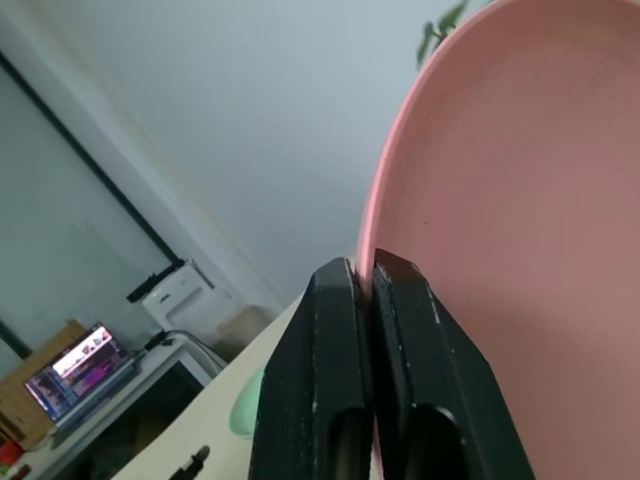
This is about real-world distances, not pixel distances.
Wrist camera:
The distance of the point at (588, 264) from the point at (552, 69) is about 6.2 cm.
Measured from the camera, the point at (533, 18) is 12.3 cm away.
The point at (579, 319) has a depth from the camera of 13.1 cm.
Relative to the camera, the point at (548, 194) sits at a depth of 13.9 cm.
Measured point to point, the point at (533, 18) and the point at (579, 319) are 8.7 cm apart.
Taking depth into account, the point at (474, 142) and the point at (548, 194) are 3.4 cm apart.
